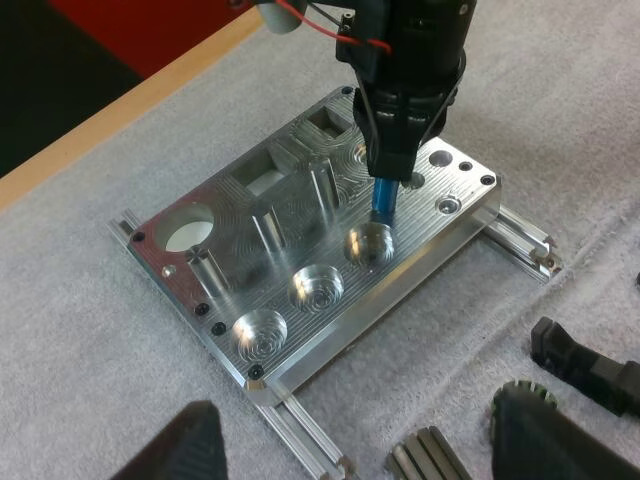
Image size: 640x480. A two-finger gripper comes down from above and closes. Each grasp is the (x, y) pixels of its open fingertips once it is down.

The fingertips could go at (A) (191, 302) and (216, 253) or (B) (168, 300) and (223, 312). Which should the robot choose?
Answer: A

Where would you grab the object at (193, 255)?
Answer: [[194, 300], [225, 259]]

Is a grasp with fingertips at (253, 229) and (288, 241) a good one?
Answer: Yes

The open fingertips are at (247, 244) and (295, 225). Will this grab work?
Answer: Yes

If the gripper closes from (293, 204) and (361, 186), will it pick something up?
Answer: Yes

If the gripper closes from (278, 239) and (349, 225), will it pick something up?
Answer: No

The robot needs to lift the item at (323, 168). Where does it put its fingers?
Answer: [[310, 206], [340, 178]]

